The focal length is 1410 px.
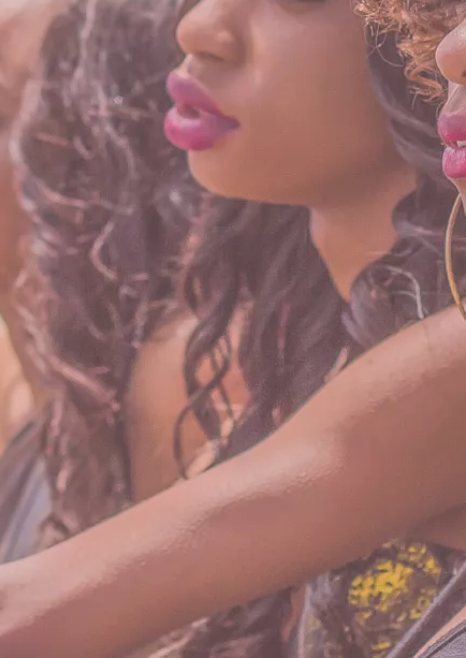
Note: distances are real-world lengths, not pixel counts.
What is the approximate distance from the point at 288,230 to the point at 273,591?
556mm

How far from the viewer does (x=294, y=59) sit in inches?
83.0

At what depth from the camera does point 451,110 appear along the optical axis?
2109mm

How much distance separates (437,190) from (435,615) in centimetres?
65

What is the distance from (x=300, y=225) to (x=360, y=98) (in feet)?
0.70

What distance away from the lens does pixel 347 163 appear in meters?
2.13

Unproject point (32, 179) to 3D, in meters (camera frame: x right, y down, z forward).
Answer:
(-0.31, -0.23, 2.17)

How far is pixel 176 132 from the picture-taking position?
2.15m

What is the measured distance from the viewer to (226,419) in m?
2.17

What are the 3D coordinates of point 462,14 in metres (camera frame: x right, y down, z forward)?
(0.34, -0.47, 2.11)

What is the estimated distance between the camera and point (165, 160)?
2.17 meters

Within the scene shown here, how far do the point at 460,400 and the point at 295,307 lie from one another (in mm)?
284

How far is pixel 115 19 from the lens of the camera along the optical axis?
7.08 feet

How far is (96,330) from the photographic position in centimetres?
219

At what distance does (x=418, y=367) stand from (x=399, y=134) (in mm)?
352

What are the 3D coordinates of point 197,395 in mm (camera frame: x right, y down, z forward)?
(-56, 103, 2180)

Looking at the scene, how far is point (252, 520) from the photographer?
7.02 ft

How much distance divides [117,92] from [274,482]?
644 mm
